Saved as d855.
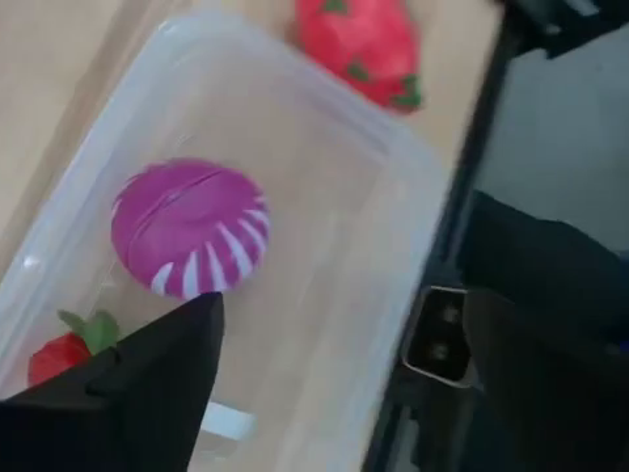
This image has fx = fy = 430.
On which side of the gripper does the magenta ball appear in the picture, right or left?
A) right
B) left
B
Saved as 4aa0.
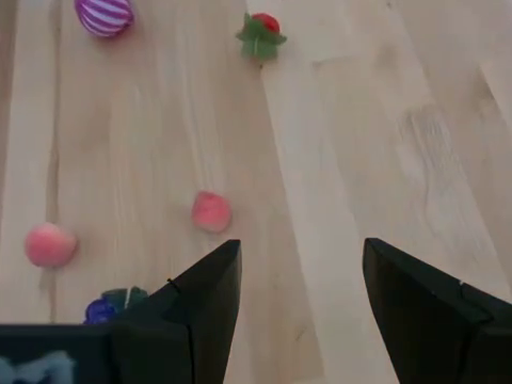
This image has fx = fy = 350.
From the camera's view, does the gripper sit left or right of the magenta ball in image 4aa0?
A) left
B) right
B
